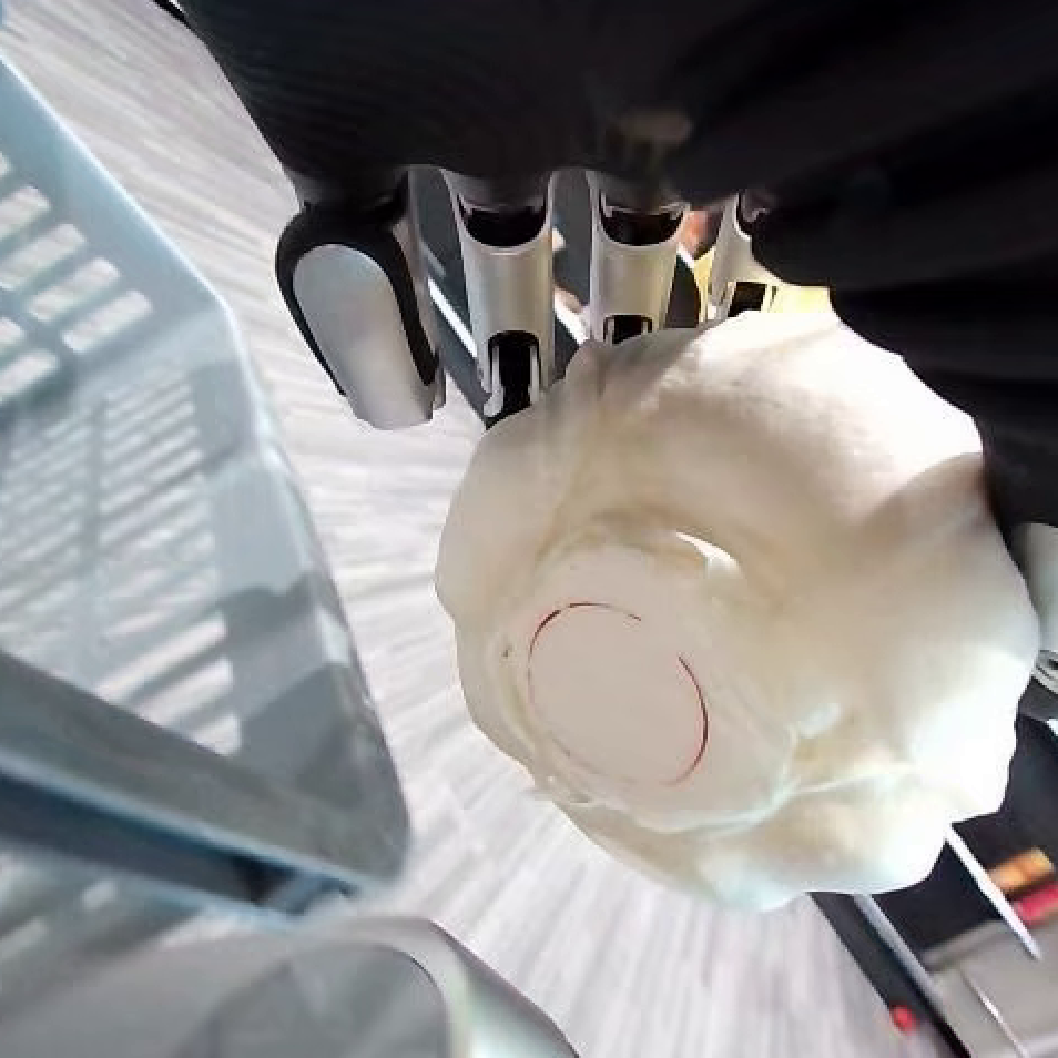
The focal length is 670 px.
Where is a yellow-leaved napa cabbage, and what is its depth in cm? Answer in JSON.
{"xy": [746, 637], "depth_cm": 8.8}
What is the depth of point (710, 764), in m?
0.095
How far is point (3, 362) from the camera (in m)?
0.265
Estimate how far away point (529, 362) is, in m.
0.135
